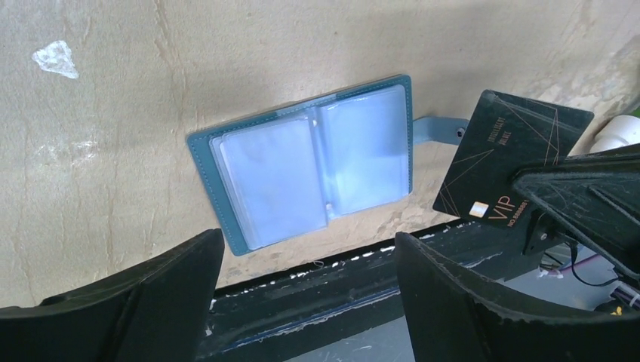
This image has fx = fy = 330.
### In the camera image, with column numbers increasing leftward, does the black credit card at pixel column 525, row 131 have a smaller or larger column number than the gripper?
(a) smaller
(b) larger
(a) smaller

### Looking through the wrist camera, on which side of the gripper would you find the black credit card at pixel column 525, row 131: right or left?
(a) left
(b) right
(b) right

